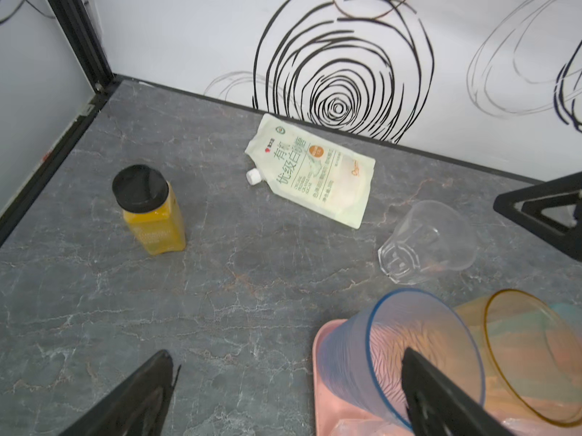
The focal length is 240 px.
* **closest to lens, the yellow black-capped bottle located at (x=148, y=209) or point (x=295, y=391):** the yellow black-capped bottle located at (x=148, y=209)
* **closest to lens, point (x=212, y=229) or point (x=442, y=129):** point (x=212, y=229)
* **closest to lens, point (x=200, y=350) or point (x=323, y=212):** point (x=200, y=350)
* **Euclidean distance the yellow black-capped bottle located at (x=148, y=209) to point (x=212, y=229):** 4.3 in
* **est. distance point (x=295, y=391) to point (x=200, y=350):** 4.3 in
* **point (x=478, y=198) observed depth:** 18.1 in
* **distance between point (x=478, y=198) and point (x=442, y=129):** 5.6 in
